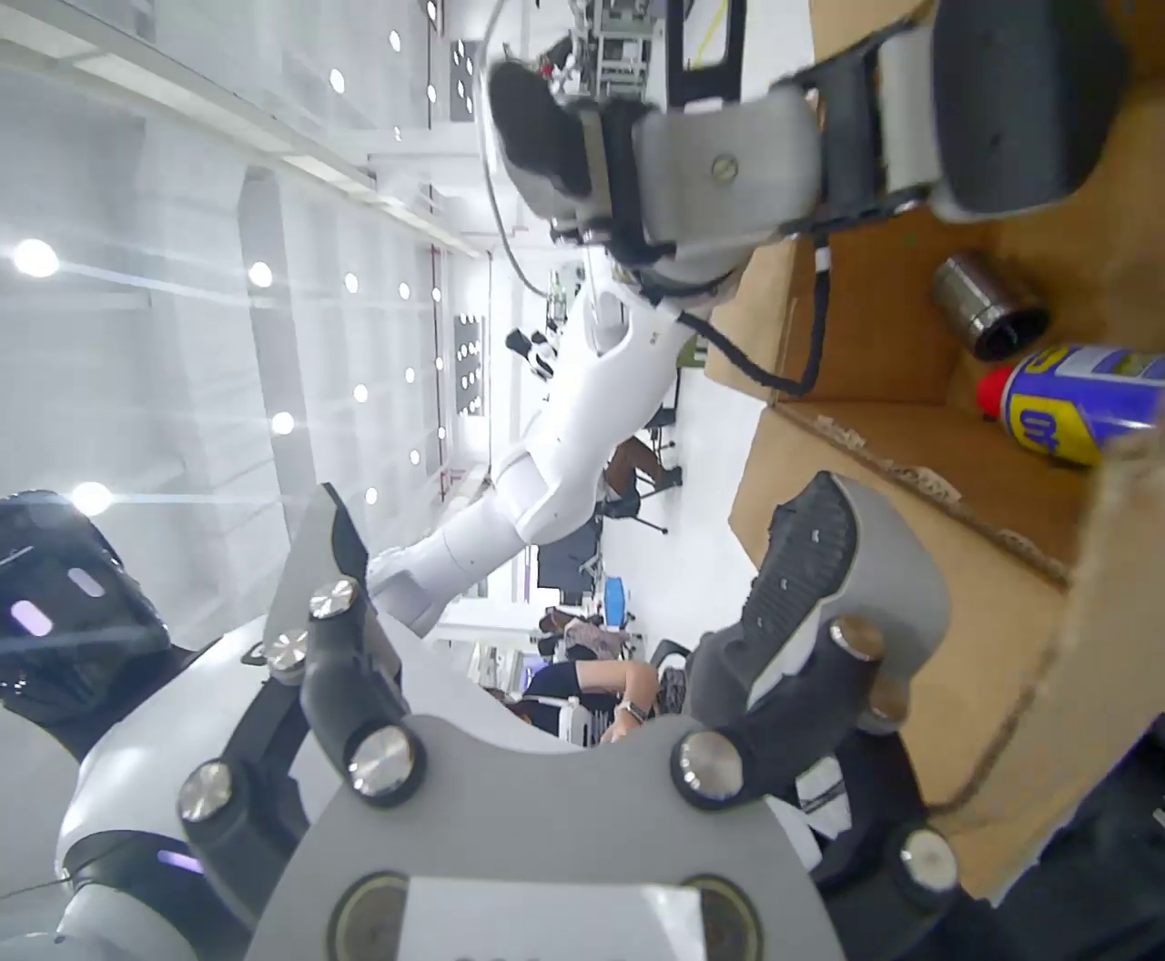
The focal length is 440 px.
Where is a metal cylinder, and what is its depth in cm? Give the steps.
Pixel: (988, 303)
Endpoints: (961, 340), (1003, 285)
Size in pixels = sqrt((1003 - 961)^2 + (340 - 285)^2) = 69 px
Real size: about 4.5 cm
Distance from the camera = focal length * real size / size in pixels = 440 * 4.5 / 69 = 28.7 cm
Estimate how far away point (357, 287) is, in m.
5.589
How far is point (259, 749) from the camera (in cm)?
7.1
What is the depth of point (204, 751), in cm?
28.6
